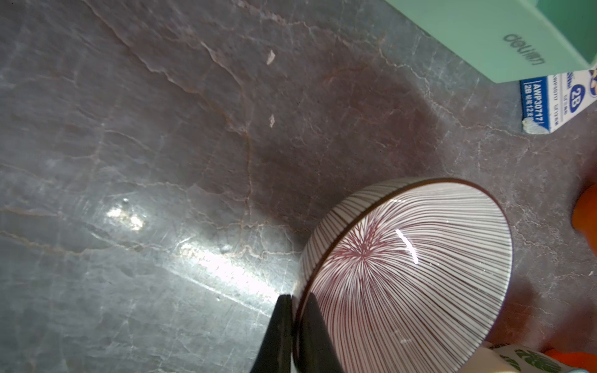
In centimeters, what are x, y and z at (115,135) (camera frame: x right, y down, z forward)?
(-8.4, -2.2, 9.7)

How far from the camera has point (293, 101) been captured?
0.375 feet

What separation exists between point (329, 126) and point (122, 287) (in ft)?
0.464

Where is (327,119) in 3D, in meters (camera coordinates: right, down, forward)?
(0.018, -0.035, 0.121)

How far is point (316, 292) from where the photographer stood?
4.74 inches

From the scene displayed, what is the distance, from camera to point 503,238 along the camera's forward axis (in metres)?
0.098

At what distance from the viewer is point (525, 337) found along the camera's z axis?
0.245 metres

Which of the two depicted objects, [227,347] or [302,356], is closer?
[302,356]

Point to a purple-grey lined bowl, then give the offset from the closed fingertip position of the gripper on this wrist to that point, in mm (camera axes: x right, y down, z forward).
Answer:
[420, 274], offset (78, 2, 36)

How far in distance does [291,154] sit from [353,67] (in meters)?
0.058

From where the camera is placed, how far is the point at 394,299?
0.435 feet

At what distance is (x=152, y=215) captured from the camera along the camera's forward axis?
10.9cm

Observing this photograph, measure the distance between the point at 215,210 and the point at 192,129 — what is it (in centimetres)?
4.2

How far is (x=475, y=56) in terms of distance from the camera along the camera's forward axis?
129 millimetres

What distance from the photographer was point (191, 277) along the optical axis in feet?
0.399

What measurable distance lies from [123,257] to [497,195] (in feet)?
0.879

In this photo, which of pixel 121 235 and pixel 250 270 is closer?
pixel 121 235

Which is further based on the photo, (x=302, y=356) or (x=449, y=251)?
(x=449, y=251)
